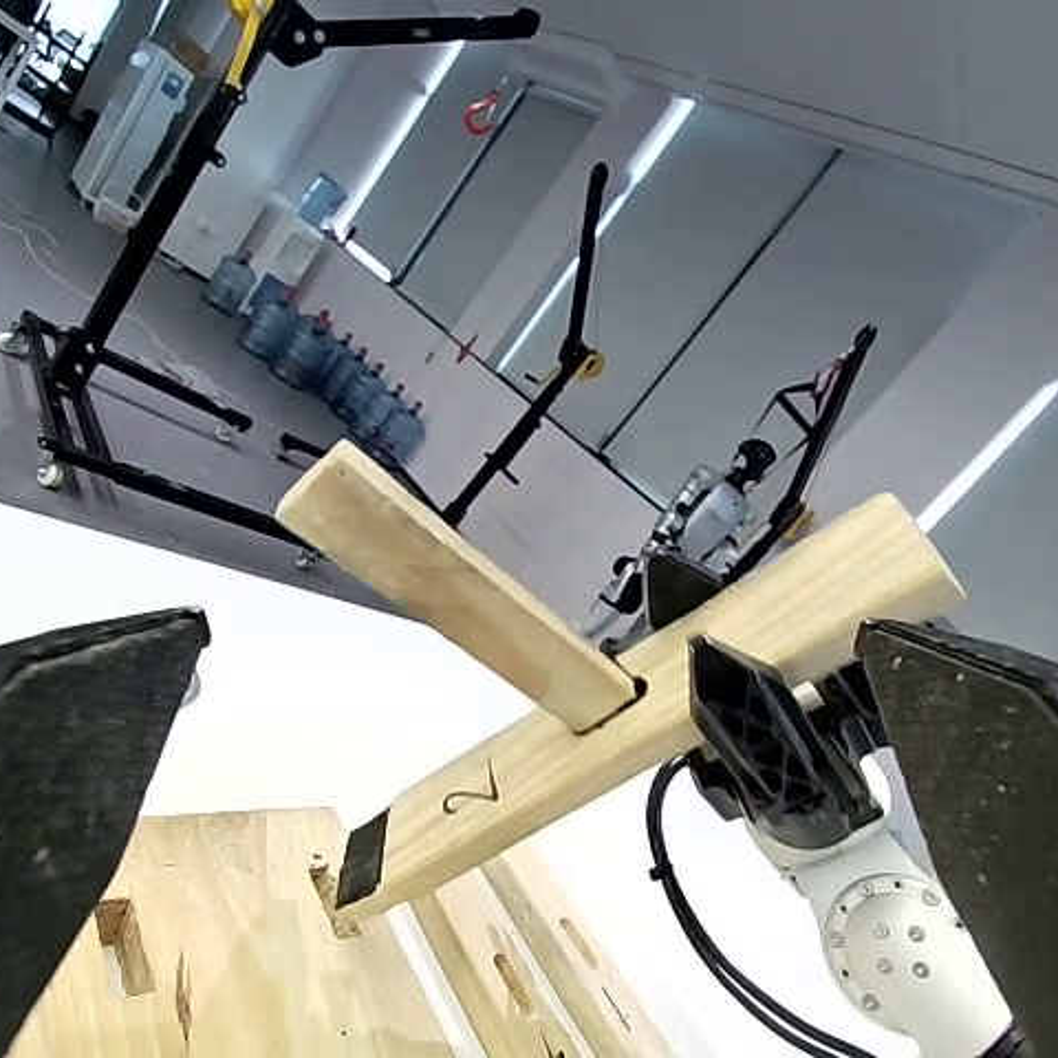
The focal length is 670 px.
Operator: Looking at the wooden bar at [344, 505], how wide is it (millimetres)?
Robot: 25 mm, roughly.
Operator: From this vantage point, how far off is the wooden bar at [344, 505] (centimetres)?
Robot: I'd estimate 17.2 cm.
